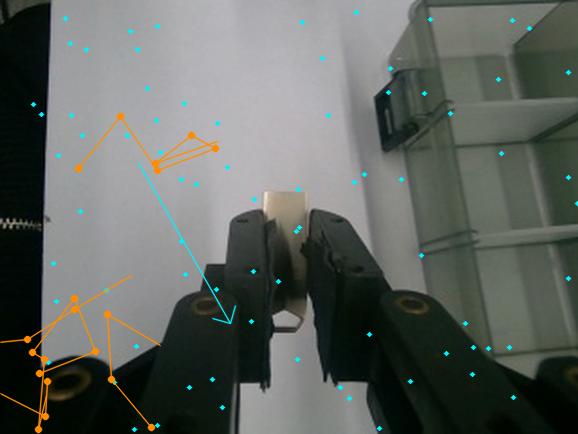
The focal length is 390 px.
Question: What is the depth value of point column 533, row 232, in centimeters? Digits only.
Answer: 14.4

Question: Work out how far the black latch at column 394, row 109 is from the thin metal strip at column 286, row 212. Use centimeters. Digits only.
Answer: 8.1

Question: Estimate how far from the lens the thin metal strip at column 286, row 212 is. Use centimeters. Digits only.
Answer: 11.5

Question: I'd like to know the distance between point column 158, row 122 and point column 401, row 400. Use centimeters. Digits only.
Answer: 15.3

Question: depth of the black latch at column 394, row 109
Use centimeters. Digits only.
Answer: 16.7

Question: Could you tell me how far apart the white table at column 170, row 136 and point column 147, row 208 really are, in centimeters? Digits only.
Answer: 3.5

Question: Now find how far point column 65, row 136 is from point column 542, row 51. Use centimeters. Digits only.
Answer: 21.7

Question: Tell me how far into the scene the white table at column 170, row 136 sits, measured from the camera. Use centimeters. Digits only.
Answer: 17.5

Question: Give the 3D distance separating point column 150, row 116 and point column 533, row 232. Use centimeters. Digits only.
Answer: 16.0

